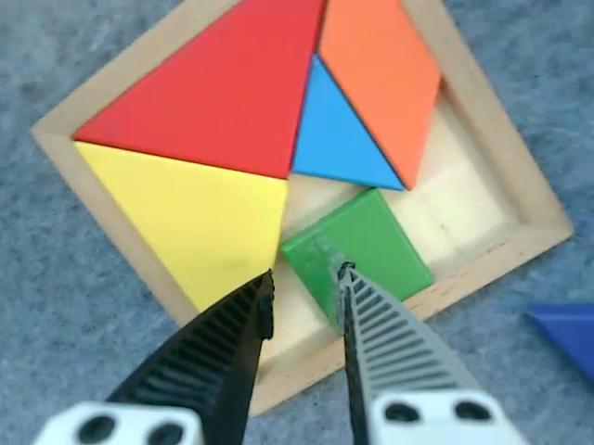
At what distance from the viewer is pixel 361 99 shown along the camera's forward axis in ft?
0.39

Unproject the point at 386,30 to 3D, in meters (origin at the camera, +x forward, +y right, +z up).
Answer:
(0.114, 0.024, 0.052)

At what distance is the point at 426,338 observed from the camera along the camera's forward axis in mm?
93

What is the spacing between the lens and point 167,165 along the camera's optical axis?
126 mm

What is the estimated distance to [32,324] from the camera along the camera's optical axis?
0.494 feet

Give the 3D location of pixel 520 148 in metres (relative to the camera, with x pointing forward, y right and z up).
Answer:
(0.120, 0.063, 0.021)

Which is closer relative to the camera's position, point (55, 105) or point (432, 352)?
point (432, 352)

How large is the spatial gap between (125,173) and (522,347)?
0.455 feet

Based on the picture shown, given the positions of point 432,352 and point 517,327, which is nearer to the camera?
point 432,352

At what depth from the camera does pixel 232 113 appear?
4.77 inches

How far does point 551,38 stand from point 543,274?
0.232 ft

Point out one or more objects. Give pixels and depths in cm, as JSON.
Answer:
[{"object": "light blue triangle", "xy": [334, 139], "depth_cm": 12.0}]

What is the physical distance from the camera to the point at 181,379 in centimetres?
8.5

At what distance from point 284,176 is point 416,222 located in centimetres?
4.4

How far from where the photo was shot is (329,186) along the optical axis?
13.1 cm

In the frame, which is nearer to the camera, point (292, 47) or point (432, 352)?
point (432, 352)

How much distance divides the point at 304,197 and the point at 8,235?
0.10 m

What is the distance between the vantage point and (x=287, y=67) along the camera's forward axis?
117mm
